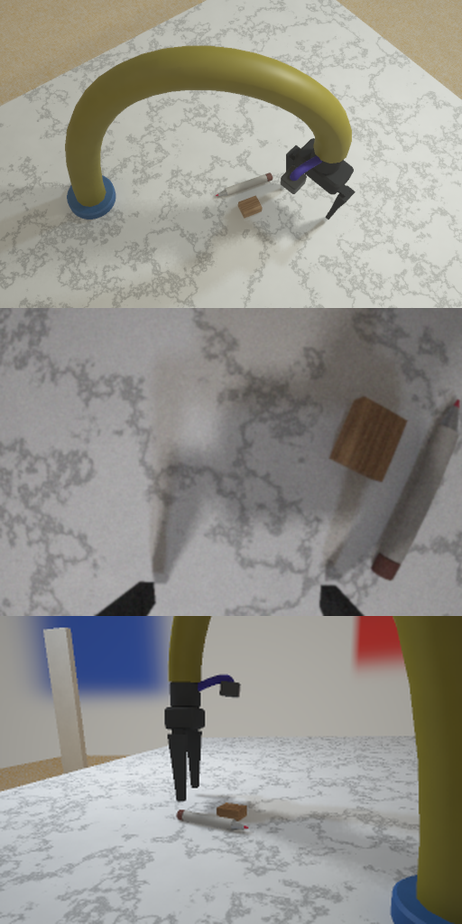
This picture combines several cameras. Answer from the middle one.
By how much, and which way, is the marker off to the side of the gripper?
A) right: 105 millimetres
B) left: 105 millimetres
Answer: A
